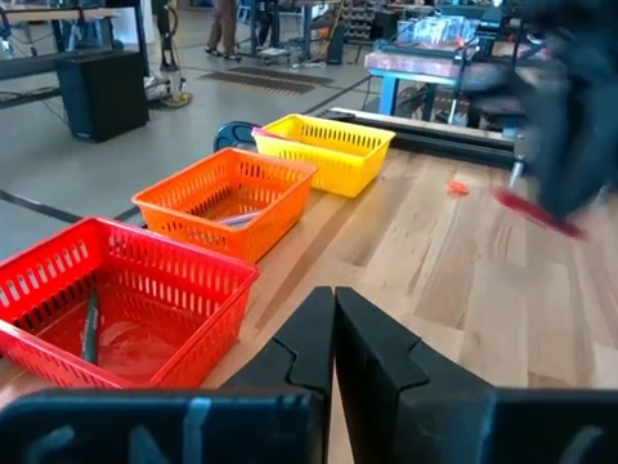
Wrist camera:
Question: Report the depth value at the point at x=227, y=253. Use m. Just the number.
Answer: 0.33

Question: Measure the straight-line distance from the point at x=227, y=253 to the red bin seen at x=106, y=303. Use m. Just the number.
Answer: 0.10

Question: The red bin seen at x=106, y=303 and the point at x=267, y=49: how much farther off is the second one? Use m. Just the number.
Answer: 5.05

Question: what depth is the point at x=116, y=47 at
Use m. Just the number.
Answer: 3.49

Question: quick q: the point at x=74, y=217 under 1 m from the cam? Return a boolean.
Answer: false

Question: Find the depth of the point at x=86, y=169. Use m. Just the number.
Answer: 2.63

Question: whats closer to the camera the point at x=227, y=107 or the point at x=186, y=80
Answer: point at x=227, y=107

